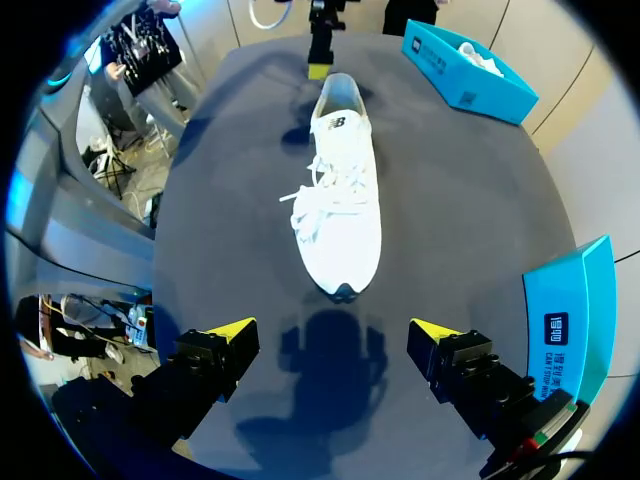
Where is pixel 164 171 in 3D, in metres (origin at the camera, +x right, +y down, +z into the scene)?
(-1.425, -0.625, 1.256)

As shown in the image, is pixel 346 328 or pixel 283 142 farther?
pixel 283 142

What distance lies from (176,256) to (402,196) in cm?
37.0

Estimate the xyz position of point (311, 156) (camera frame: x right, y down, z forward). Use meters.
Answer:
(-0.037, -0.144, 0.317)

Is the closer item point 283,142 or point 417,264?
point 417,264

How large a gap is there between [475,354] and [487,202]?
343 mm

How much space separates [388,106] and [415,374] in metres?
0.481

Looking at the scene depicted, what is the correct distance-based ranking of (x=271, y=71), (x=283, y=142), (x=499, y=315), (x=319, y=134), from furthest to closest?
(x=271, y=71)
(x=283, y=142)
(x=499, y=315)
(x=319, y=134)

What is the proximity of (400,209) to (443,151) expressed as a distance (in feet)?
0.550

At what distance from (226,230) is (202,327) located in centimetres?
14.9

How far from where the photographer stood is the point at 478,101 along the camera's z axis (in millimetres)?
333

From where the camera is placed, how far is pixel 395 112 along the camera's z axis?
353mm

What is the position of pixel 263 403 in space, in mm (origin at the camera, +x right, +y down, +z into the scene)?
(-97, 215, 216)

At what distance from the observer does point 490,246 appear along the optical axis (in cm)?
27.7

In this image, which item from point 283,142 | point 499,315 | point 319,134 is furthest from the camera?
point 283,142

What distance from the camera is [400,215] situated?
0.290m

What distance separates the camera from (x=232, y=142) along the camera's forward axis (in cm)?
33.2

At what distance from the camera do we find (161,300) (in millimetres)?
250

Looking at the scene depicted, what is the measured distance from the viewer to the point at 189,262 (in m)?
0.269

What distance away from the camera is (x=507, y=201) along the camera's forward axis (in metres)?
0.302

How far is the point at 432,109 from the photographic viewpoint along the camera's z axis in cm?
36.3

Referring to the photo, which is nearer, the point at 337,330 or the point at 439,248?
the point at 337,330

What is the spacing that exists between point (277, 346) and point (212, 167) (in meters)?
0.318
